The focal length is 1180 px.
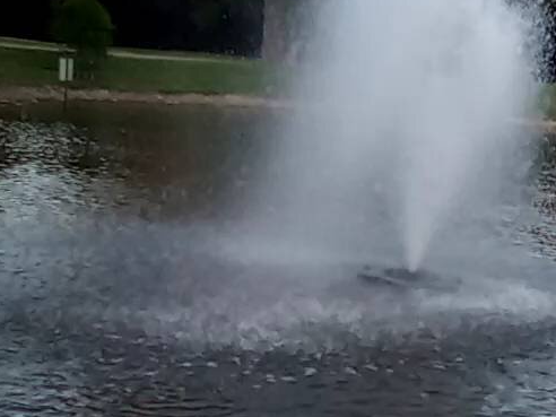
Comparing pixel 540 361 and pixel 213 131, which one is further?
pixel 213 131

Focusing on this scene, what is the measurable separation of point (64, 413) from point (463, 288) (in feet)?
21.7

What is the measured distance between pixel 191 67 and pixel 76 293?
4159 centimetres

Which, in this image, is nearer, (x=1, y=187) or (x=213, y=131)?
(x=1, y=187)

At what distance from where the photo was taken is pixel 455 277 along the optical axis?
50.7 ft

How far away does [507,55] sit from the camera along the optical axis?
67.5ft

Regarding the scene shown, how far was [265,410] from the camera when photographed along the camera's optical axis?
9.84 metres

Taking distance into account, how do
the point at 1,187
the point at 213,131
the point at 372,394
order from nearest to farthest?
the point at 372,394 → the point at 1,187 → the point at 213,131

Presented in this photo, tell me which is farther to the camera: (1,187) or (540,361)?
(1,187)

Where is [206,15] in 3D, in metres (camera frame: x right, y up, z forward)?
(-4.06, 11.08, 69.06)

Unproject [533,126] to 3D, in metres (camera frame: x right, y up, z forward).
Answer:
(10.67, 3.45, 48.84)

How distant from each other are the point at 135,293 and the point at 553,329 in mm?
4729

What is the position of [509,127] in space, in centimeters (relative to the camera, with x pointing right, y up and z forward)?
(944, 333, 4797)

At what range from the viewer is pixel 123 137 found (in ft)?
109

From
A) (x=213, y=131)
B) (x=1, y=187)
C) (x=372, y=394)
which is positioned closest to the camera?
(x=372, y=394)

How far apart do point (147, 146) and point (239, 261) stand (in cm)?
1592

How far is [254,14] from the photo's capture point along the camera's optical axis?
230 feet

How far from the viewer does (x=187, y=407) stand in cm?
985

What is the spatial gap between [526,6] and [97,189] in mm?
51233

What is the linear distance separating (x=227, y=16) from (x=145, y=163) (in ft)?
147

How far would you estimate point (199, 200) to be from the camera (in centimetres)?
2158

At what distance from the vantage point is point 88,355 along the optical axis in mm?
11109

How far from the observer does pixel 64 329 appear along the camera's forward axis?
39.1 ft
